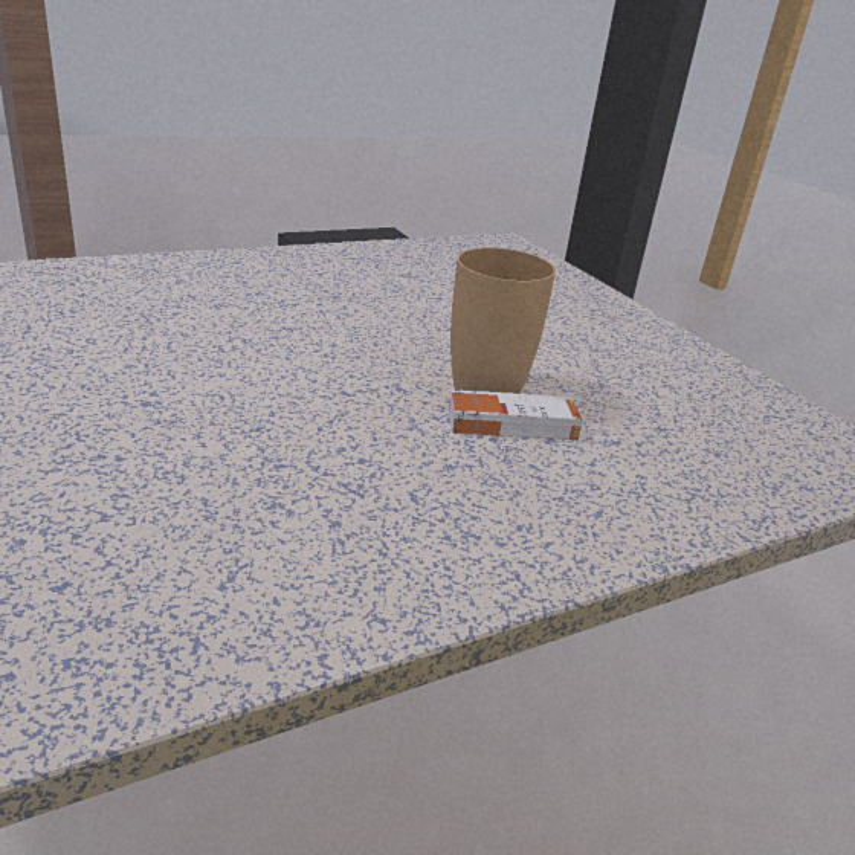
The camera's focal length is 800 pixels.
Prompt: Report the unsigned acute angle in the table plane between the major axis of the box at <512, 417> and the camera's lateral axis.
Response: 4 deg

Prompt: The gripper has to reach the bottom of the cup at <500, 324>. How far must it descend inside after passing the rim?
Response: 5 inches

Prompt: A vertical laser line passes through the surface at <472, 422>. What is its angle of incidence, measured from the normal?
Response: 90 deg

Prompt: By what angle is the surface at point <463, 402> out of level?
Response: 1 deg

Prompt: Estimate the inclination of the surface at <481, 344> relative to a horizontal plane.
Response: 86 deg

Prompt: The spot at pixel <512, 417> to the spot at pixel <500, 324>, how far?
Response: 3 inches

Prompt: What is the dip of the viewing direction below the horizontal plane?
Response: 30 deg

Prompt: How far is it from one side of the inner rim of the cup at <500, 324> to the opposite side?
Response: 4 inches

